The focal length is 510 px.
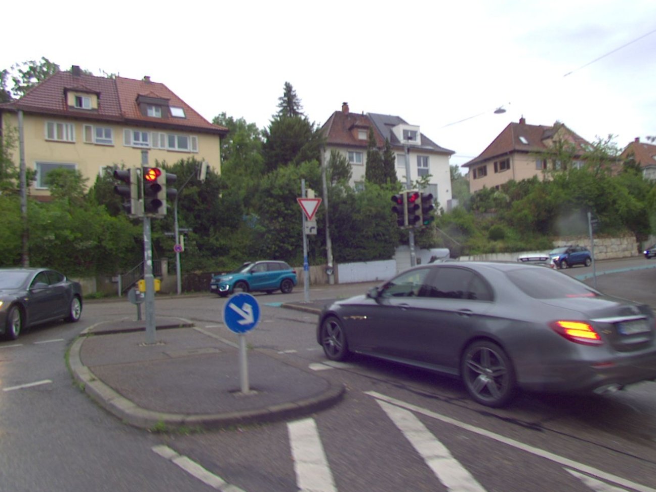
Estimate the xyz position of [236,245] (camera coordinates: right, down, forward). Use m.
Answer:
(-5.75, -0.05, 32.38)

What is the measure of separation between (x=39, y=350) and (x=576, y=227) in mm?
49947

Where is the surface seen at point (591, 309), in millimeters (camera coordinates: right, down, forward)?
(2499, 585, 4645)

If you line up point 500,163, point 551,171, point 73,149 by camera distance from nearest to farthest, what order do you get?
point 73,149
point 551,171
point 500,163

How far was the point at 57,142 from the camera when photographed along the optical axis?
36.6m

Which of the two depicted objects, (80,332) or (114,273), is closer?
(80,332)

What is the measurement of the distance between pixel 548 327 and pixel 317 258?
30.9 meters

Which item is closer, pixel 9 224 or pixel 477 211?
pixel 9 224

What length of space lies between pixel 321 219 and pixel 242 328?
22963 mm

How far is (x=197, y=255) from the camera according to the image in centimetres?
3120

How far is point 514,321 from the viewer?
15.6ft

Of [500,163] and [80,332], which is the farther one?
[500,163]

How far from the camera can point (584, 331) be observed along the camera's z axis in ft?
14.5

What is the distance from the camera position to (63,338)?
10814mm

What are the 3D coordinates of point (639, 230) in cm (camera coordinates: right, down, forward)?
(3465, -174, 5423)

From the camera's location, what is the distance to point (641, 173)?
201ft

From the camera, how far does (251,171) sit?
148ft

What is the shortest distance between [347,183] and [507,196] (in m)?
27.8

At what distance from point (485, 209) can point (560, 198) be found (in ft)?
23.5

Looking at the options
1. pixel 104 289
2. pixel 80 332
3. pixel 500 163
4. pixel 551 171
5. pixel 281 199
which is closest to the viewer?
pixel 80 332

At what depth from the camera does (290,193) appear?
1362 inches

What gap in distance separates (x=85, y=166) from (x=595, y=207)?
47.3 meters

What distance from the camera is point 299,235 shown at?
1353 inches
